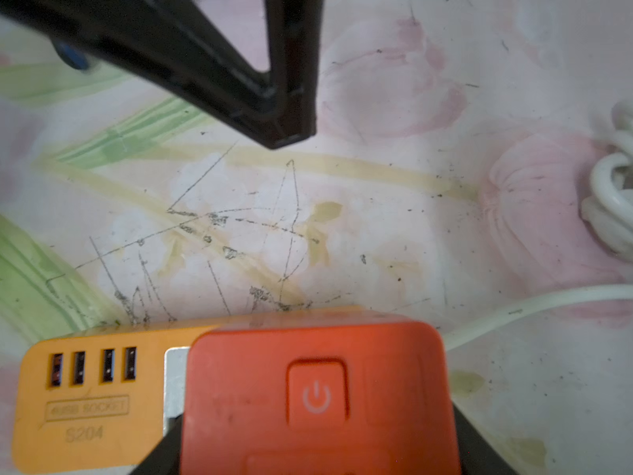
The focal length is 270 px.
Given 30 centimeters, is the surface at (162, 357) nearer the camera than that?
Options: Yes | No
Yes
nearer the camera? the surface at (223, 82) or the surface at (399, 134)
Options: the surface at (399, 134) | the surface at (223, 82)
the surface at (223, 82)
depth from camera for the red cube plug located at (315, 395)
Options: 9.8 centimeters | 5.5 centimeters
5.5 centimeters
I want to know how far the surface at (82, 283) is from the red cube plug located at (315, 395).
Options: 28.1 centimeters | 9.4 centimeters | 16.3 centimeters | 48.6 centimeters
16.3 centimeters
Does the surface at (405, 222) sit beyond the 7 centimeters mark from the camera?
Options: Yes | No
Yes
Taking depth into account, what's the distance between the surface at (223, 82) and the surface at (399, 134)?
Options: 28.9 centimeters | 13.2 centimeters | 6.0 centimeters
13.2 centimeters
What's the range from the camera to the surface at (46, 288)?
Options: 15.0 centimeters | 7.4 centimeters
15.0 centimeters
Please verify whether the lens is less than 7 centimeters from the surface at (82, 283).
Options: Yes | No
No
